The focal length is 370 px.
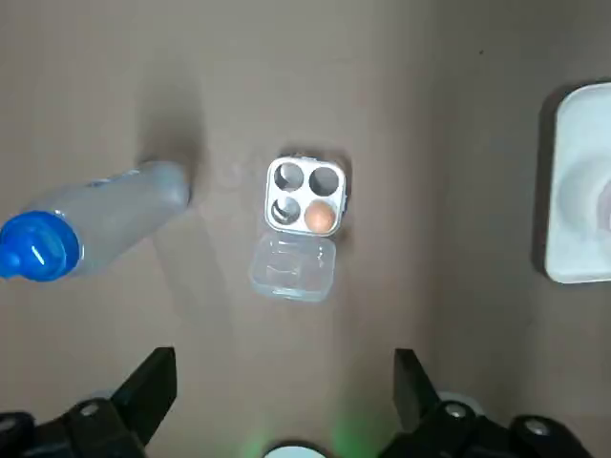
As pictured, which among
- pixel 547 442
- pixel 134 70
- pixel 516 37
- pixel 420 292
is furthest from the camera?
pixel 420 292

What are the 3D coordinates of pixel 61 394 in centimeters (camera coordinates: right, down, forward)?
(-45.8, 30.0, 68.5)

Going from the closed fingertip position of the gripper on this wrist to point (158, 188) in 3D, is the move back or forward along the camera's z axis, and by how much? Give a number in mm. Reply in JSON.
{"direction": "forward", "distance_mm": 310}

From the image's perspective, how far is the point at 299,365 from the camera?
623mm

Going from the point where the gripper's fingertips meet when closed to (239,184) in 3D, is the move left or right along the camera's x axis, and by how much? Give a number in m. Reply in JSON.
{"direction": "left", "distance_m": 0.090}

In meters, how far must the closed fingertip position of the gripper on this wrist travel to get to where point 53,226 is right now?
0.267

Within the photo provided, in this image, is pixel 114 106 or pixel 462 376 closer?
pixel 114 106

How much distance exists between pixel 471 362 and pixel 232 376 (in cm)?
39.9

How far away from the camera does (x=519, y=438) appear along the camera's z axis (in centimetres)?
8.8

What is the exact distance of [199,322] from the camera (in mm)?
615

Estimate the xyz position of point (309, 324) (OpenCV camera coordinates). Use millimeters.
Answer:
(4, 146, 597)

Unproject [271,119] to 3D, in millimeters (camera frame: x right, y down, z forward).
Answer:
(-48, -156, 504)

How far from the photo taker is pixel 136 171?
469 millimetres

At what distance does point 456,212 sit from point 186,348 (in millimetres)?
488

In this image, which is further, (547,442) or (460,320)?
(460,320)

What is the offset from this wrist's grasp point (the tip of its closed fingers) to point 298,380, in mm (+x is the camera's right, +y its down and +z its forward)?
(-7, 199, 476)

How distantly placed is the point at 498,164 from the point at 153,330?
1.951 feet

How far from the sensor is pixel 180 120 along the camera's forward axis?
514mm

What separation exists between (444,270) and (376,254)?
0.104 meters

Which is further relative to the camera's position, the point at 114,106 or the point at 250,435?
the point at 250,435

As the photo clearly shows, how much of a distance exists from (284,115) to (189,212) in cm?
20.2

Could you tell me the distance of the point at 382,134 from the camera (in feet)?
1.630

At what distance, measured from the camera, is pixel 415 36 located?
0.457 metres

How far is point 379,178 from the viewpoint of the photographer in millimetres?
516

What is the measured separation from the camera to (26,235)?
0.306 meters

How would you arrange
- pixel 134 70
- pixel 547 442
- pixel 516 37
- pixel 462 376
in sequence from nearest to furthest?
pixel 547 442, pixel 516 37, pixel 134 70, pixel 462 376

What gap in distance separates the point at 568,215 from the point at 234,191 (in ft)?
1.538
